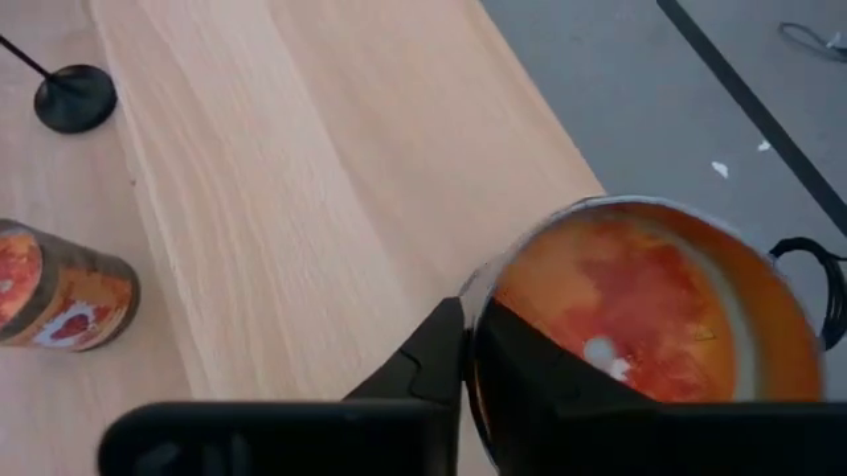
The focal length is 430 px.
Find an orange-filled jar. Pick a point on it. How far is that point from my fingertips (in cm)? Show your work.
Where the fingertips would meet: pixel (467, 316), depth ≈ 10.9 cm
Orange-filled jar: pixel (69, 286), depth ≈ 27.7 cm
Forward = object depth − fingertip depth = 27.7 − 10.9 = 16.8 cm
Right of the fingertips ≈ -24.3 cm
Down from the fingertips ≈ 0.9 cm
Distance = √(forward² + right² + down²) = √(16.8² + (-24.3)² + 0.9²) = 29.6 cm
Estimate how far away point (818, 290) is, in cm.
115.2
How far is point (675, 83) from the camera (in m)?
1.408
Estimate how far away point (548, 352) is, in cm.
7.4
